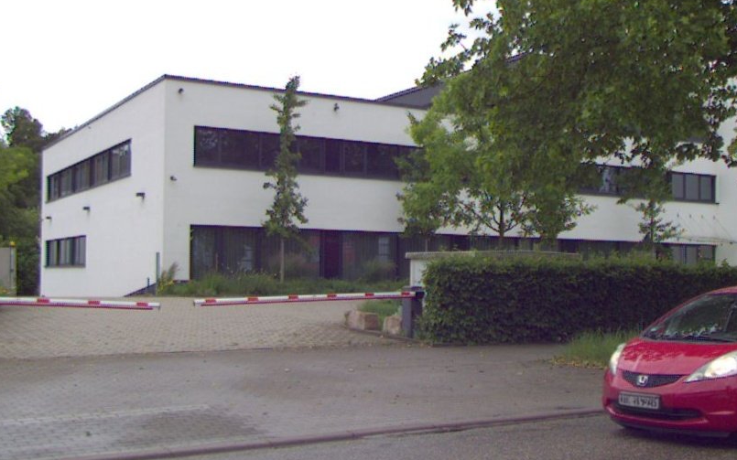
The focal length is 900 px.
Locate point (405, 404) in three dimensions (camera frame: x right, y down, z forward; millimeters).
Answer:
(424, 1971, 10528)

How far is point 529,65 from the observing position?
16.0m

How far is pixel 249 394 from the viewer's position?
10.9 m

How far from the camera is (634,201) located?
40.6 metres

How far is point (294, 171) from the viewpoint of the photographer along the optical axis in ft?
109

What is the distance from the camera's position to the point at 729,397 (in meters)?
8.74

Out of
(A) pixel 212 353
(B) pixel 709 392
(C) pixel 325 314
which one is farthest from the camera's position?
(C) pixel 325 314

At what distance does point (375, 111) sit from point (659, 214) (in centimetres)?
1610

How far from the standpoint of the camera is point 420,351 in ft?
50.5

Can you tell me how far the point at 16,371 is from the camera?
1225 centimetres

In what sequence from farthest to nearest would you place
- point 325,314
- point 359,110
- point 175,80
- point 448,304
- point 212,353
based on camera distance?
point 359,110, point 175,80, point 325,314, point 448,304, point 212,353

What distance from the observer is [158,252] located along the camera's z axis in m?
30.6

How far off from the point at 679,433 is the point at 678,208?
121 ft

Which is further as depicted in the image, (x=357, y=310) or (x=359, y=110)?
(x=359, y=110)

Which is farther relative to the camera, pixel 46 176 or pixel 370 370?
pixel 46 176

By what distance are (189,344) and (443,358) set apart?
4372 millimetres

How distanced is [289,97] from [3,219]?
4911cm

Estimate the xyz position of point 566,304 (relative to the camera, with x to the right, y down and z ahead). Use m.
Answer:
(4.19, 1.53, 19.19)

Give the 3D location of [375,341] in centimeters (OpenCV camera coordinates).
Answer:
(13, 199, 1660)

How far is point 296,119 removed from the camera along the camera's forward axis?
110 feet

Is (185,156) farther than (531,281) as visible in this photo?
Yes

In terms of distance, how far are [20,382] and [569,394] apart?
23.0 ft

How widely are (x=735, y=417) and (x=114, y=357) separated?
9006mm
